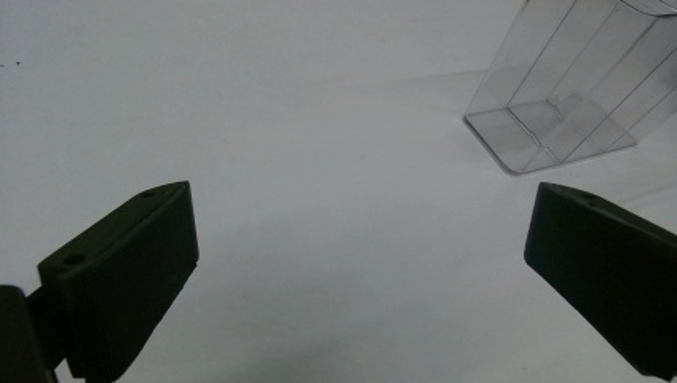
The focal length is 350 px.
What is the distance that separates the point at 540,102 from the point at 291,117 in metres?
0.15

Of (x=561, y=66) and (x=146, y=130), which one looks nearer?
(x=561, y=66)

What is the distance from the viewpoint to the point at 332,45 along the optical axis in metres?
0.29

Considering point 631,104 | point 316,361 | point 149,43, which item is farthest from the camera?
point 149,43

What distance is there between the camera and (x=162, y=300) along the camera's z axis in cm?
7.4

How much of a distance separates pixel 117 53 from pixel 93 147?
3.68 inches

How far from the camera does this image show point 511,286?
17.4cm

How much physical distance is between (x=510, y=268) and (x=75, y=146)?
24.6 centimetres

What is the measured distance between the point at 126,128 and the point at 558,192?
0.717ft

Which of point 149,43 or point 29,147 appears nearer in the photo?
point 29,147

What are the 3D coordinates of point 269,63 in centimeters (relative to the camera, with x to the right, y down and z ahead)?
(-5.2, -9.8, 26.3)

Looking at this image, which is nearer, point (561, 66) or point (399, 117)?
point (561, 66)

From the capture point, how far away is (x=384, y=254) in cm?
17.6

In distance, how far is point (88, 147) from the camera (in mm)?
191

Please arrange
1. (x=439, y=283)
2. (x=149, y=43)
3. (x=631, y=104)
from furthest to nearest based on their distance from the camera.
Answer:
1. (x=149, y=43)
2. (x=631, y=104)
3. (x=439, y=283)

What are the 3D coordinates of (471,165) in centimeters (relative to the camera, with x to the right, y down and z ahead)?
(8.8, -1.7, 22.5)

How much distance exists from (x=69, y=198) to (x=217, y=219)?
0.241ft

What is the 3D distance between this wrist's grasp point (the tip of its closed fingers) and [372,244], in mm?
70

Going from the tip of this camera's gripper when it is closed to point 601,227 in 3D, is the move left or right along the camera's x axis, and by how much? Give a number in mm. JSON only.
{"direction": "right", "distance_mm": 47}

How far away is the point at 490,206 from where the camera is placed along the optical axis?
0.20 meters

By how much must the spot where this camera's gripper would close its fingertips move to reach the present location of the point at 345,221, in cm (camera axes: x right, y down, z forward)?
(-0.6, 0.9, 7.3)

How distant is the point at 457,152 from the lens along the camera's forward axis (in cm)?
23.1

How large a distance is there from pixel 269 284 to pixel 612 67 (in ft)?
0.61

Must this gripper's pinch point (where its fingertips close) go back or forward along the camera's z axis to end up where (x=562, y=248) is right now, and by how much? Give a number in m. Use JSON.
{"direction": "back", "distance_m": 0.028}

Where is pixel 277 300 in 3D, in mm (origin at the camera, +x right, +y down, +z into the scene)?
(-27, 49, 155)

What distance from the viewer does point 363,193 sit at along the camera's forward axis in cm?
19.8

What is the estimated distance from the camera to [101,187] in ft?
0.58
